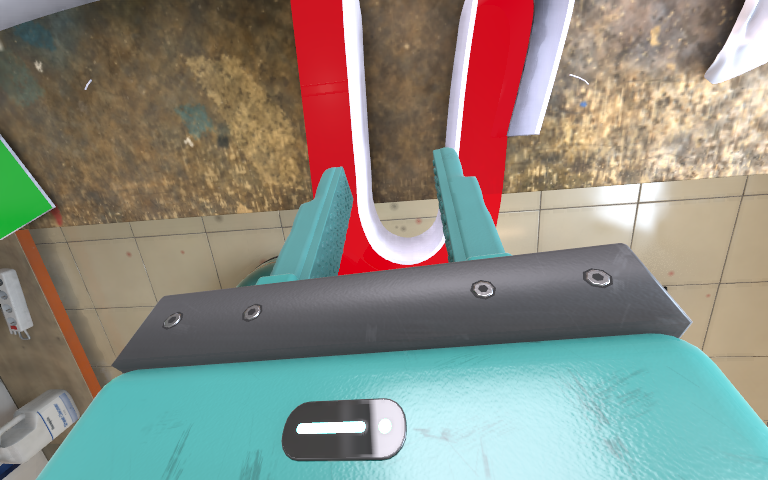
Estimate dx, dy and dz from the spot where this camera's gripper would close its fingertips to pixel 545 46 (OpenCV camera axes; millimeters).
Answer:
(102, -94, 46)

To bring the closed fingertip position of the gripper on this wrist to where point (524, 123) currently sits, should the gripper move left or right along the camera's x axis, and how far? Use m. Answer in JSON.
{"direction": "right", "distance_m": 0.096}

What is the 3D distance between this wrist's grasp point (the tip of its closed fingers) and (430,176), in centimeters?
12.3

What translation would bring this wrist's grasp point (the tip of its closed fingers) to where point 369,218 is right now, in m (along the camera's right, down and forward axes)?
(-0.015, 0.015, 0.090)

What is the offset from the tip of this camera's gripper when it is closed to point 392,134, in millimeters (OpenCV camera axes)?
(4, -58, 107)

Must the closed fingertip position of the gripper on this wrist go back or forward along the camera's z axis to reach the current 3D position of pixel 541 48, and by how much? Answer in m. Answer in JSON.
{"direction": "forward", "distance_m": 0.052}

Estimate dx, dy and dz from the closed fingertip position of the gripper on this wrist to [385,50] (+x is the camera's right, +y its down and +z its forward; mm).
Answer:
(-2, -118, 88)

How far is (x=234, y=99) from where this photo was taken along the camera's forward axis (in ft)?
0.849

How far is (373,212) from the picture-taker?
26.3 centimetres

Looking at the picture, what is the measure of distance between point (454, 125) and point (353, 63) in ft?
0.257

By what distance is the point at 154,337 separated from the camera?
0.223ft

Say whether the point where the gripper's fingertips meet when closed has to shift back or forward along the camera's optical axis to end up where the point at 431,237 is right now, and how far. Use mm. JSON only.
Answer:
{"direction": "forward", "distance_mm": 101}

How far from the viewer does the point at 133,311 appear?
1.282 meters

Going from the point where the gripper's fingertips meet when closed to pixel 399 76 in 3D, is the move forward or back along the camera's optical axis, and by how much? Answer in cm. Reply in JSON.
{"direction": "forward", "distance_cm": 9.3}

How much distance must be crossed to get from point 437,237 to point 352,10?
165 mm

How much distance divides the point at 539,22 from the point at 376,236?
7.52 inches

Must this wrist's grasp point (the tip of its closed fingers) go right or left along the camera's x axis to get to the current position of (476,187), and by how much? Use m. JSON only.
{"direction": "right", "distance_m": 0.030}

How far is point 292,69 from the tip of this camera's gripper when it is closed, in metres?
0.167

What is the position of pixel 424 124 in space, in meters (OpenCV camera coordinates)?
(0.034, -0.097, 0.252)

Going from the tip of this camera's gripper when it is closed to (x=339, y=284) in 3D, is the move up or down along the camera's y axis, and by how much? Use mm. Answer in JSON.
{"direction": "down", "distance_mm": 42}
